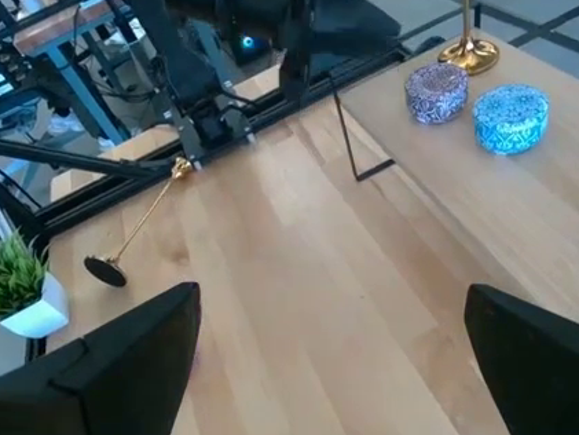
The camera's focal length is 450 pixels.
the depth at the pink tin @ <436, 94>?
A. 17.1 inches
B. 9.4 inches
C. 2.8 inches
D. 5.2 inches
A. 17.1 inches

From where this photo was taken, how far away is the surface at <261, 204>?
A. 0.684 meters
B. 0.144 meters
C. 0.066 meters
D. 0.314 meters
A. 0.684 meters

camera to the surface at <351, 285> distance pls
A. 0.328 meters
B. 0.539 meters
B. 0.539 meters

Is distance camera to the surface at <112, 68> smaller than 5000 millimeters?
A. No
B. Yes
B. Yes

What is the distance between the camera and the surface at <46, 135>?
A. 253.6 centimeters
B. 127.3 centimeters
A. 253.6 centimeters

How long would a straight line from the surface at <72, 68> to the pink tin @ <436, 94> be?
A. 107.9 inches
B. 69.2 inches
B. 69.2 inches

